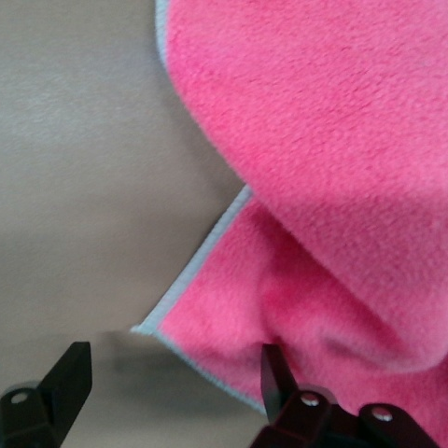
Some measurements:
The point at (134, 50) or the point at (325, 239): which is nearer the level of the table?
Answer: The point at (134, 50).
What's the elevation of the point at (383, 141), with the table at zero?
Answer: 2.4 cm.
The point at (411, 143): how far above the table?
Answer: 2.6 cm.
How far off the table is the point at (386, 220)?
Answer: 3.1 cm.
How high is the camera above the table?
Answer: 15.4 cm.
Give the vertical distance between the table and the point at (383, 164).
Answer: 2.7 cm.
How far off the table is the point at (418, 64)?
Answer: 1.7 cm.
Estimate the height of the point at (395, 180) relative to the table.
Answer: 2.9 cm.
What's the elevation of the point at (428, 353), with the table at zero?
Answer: 3.5 cm.
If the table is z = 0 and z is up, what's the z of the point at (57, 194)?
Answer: 0.0 cm.
